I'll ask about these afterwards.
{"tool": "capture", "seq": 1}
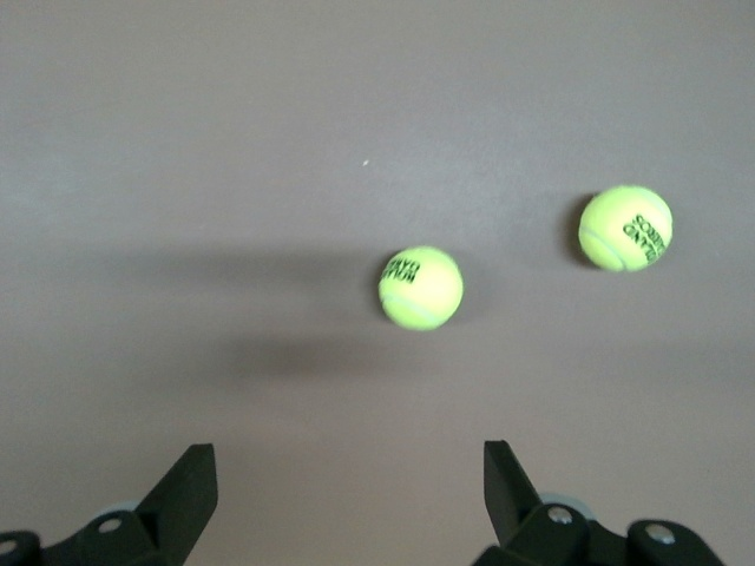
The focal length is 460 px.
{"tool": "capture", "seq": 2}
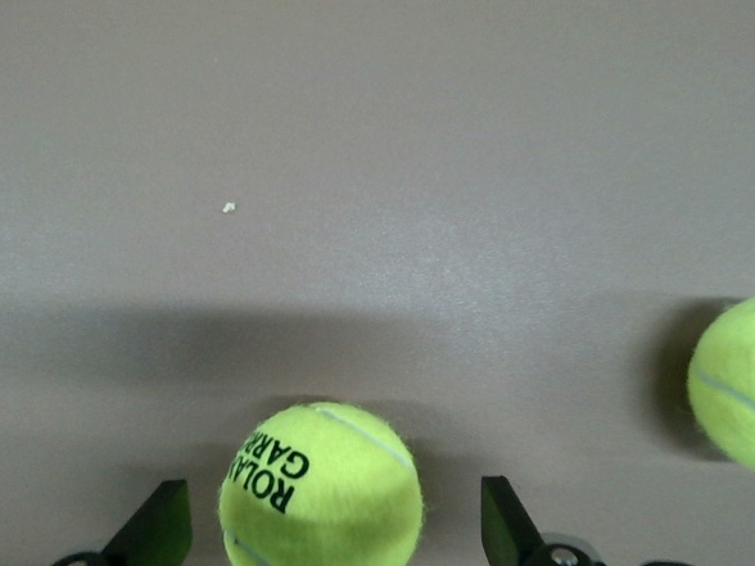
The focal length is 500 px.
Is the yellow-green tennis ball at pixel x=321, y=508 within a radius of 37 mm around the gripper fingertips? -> yes
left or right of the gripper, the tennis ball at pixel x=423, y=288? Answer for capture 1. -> right
